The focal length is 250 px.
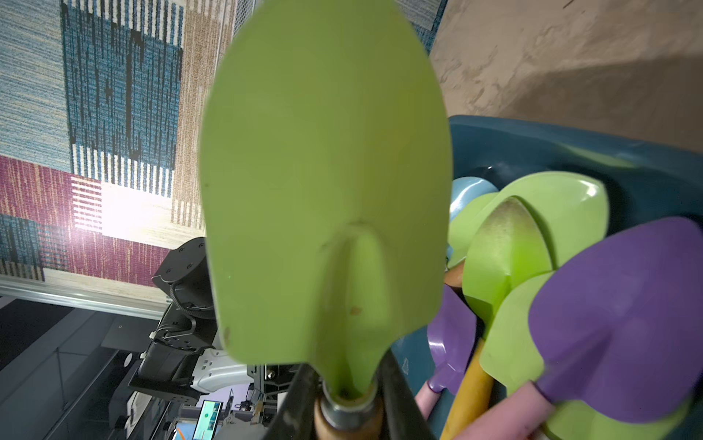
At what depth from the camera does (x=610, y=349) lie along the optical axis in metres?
0.138

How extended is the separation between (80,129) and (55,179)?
0.468 feet

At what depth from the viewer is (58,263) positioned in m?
0.666

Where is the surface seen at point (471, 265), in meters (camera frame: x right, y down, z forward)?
(0.115, 0.041, 0.229)

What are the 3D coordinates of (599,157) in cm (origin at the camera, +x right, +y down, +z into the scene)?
(11.3, -2.5, 11.0)

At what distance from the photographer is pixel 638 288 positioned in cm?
13.3

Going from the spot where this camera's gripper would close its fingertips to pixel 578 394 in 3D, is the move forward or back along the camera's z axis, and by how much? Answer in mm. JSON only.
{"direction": "forward", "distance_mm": 48}

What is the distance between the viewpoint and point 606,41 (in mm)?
184

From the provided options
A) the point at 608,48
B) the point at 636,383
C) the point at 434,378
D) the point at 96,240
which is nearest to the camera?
the point at 636,383

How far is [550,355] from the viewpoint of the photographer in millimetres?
161

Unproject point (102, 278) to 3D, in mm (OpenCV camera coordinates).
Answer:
(-693, 160, 696)

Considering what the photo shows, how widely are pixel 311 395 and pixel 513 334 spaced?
0.179 metres

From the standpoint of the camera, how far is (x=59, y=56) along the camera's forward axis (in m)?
0.508

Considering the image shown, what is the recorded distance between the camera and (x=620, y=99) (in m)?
0.167

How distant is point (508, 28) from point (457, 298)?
29.9cm

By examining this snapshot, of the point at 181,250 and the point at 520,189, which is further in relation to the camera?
the point at 181,250

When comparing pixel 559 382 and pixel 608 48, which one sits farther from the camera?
pixel 608 48

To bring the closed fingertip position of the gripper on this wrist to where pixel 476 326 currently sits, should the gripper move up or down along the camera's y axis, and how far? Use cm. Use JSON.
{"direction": "down", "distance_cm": 3.8}

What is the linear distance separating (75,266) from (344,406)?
964 mm

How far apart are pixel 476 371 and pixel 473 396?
19 millimetres

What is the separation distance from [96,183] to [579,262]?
893 millimetres

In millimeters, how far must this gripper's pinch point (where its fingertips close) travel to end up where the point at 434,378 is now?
221

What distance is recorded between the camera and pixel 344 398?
2.79 inches

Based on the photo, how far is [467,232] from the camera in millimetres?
251

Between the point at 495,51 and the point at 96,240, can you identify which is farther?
the point at 96,240

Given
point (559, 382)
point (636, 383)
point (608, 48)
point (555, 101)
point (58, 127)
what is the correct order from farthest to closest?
point (58, 127) > point (555, 101) > point (608, 48) > point (559, 382) > point (636, 383)

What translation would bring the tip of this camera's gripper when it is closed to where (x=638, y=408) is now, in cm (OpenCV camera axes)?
(14.7, 3.9, 2.9)
